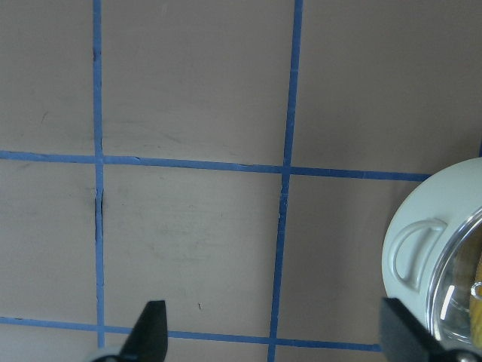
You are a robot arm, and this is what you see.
What distance along the pointing axis separates the jaws from the lid? Answer: 206 mm in the pointing direction.
Sideways move to line up with the lid, please. Answer: I'd say 227 mm to the right.
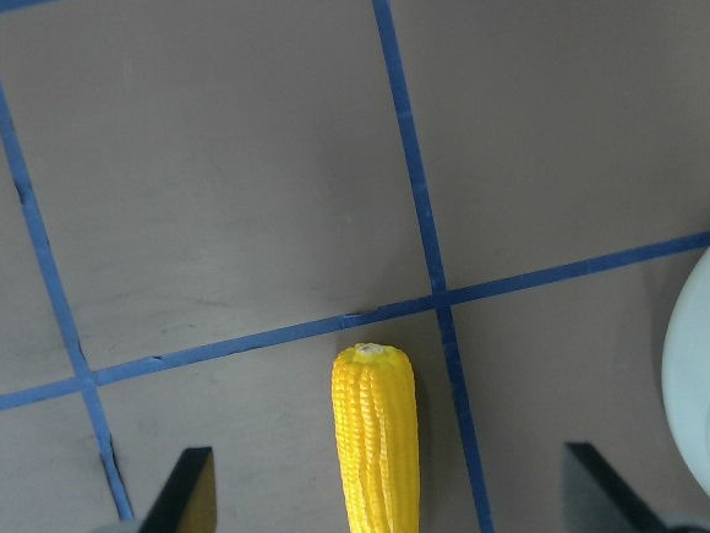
What distance along the pointing axis separates the jaws from the corn? Answer: 169 mm in the pointing direction.
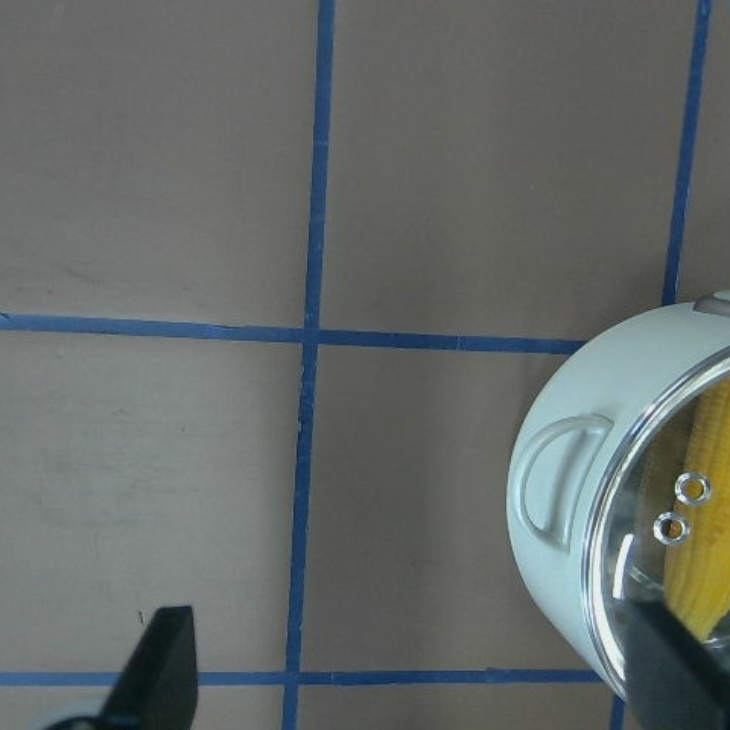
What distance along the pointing axis separates the jaws from the lid @ 712,523? Answer: 239 mm in the pointing direction.
